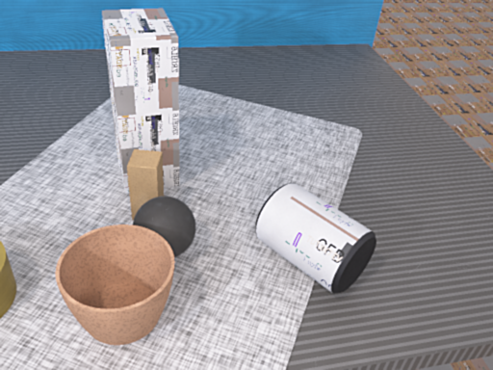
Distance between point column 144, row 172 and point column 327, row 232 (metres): 0.20
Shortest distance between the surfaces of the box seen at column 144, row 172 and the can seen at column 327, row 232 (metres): 0.11
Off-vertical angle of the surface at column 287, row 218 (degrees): 47
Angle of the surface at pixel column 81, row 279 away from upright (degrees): 14
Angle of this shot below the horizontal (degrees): 39
